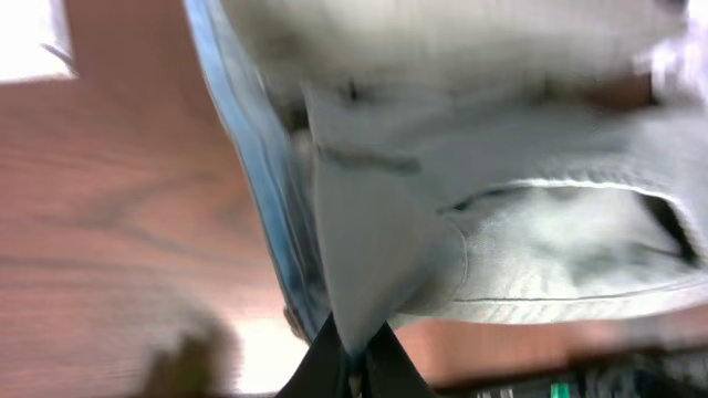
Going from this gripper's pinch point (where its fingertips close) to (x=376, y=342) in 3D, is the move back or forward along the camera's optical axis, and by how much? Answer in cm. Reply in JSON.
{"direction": "back", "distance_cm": 2.4}

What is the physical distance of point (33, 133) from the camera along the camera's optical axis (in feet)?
0.88

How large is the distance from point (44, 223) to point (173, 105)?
13.1cm

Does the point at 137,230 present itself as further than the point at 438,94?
No

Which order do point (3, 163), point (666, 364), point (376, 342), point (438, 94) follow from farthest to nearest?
point (666, 364) > point (438, 94) > point (3, 163) > point (376, 342)

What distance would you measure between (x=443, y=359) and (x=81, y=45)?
0.42 metres

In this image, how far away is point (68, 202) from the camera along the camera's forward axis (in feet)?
0.90

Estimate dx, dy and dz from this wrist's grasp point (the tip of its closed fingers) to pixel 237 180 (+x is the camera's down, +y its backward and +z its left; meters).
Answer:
(-0.050, -0.216, 0.103)

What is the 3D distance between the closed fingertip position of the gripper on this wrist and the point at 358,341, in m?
0.02

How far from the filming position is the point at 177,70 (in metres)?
0.30

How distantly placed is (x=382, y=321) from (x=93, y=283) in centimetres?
28.7

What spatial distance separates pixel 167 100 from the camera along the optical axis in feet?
0.98

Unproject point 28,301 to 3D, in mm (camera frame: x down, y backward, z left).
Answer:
(75, -262, 242)

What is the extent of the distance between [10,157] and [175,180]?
0.370ft

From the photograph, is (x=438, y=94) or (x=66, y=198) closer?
(x=66, y=198)

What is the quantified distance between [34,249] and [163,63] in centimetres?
17.3

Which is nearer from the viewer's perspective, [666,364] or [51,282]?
[51,282]

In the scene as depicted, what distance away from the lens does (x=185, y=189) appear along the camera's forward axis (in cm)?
29.8

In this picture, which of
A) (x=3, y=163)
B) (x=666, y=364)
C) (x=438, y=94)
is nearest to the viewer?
(x=3, y=163)

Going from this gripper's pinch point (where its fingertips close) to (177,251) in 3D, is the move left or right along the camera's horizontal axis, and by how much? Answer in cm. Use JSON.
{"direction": "left", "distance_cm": 14.7}

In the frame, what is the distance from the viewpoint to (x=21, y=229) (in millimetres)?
264

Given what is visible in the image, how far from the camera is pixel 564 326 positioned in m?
0.41

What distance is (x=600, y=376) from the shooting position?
39.4cm

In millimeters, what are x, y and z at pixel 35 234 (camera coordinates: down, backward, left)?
(26, -266, 240)

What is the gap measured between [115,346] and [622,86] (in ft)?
2.02

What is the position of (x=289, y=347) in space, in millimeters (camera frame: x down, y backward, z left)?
(131, -316, 60)

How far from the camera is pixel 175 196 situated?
0.30 metres
